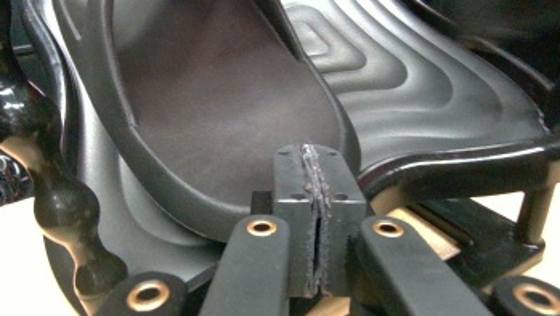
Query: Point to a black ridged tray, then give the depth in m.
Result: (426, 82), 0.224 m
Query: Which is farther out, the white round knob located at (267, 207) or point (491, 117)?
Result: white round knob not visible
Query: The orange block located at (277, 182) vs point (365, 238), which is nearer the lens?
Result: not found
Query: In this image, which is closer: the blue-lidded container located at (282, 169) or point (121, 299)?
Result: blue-lidded container not found
